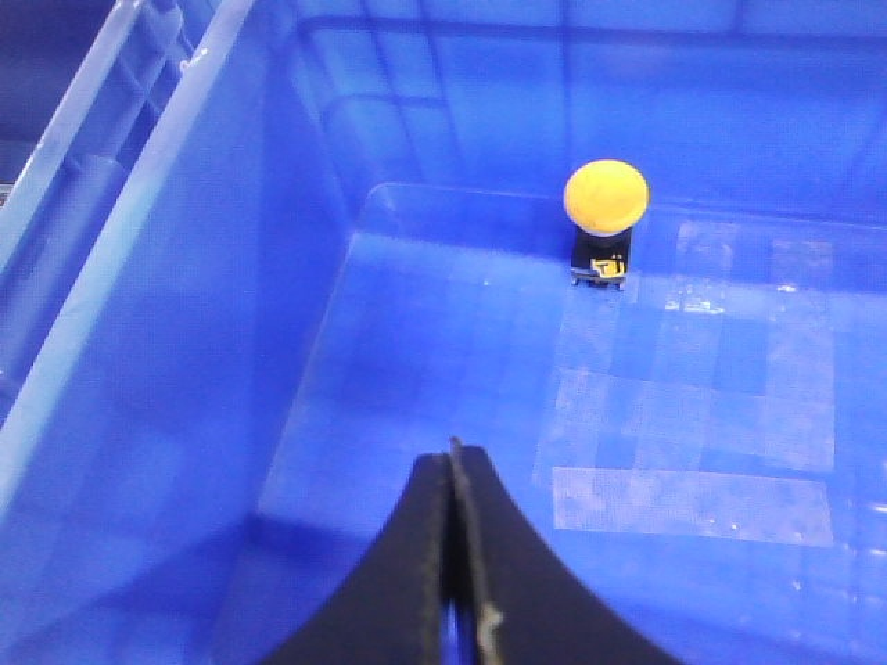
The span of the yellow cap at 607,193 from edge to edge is 0.039 metres.
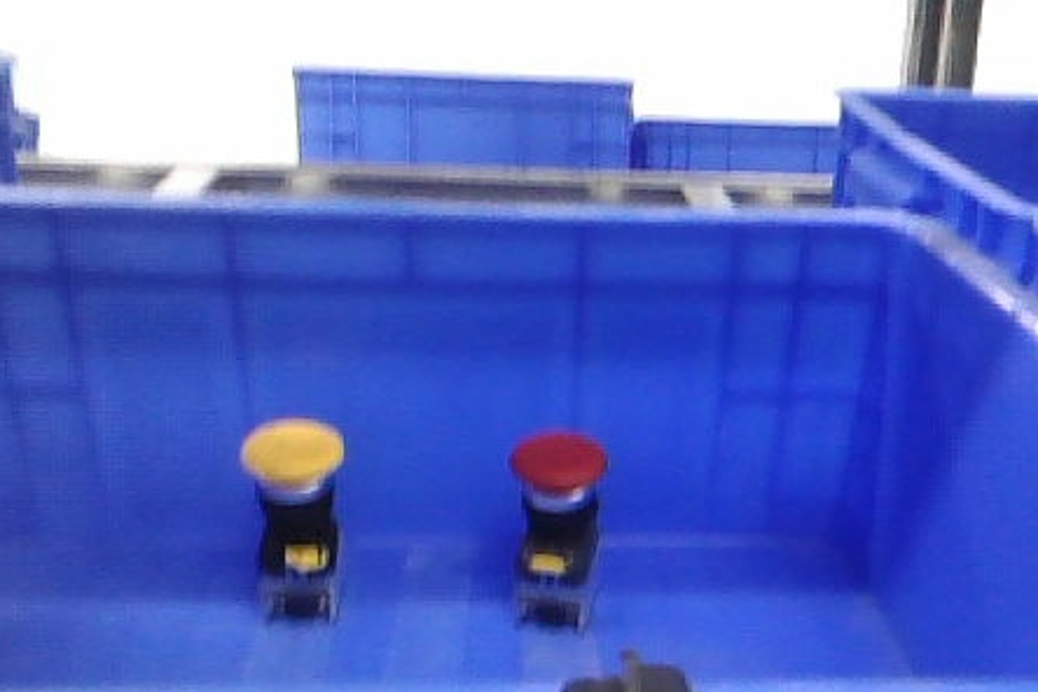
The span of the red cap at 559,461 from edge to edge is 0.037 metres.
